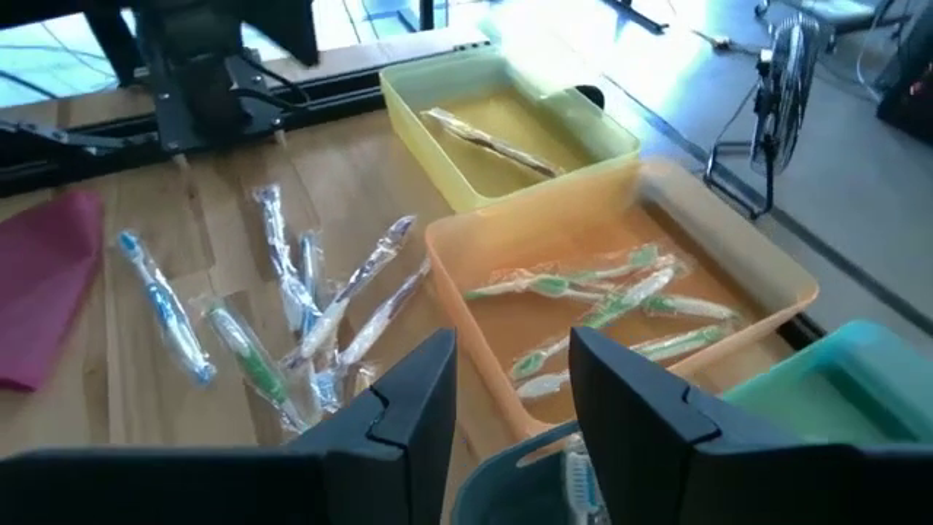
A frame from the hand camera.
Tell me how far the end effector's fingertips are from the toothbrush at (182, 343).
Right now, the toothbrush at (182, 343) is 34.0 cm from the gripper tips.
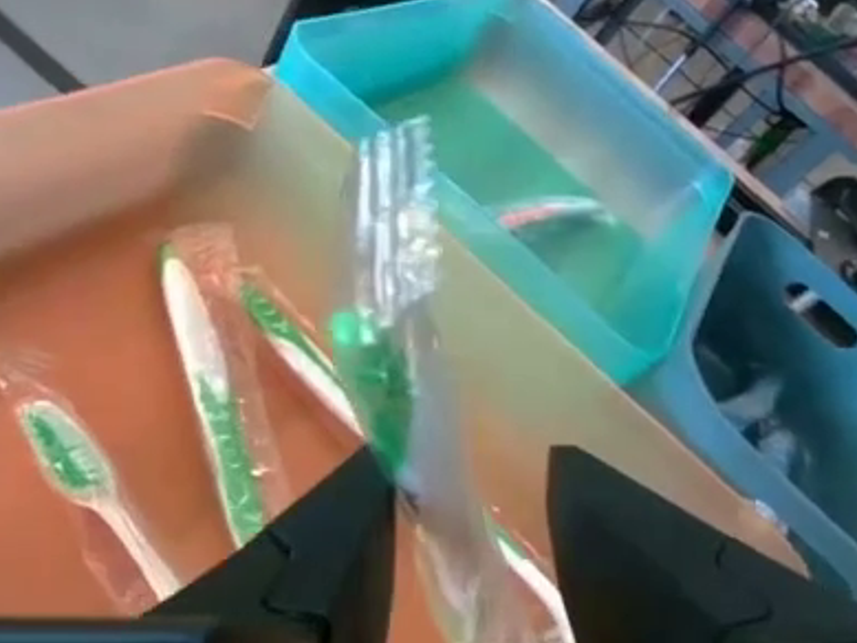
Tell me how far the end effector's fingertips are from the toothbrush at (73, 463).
Right now, the toothbrush at (73, 463) is 12.0 cm from the gripper tips.
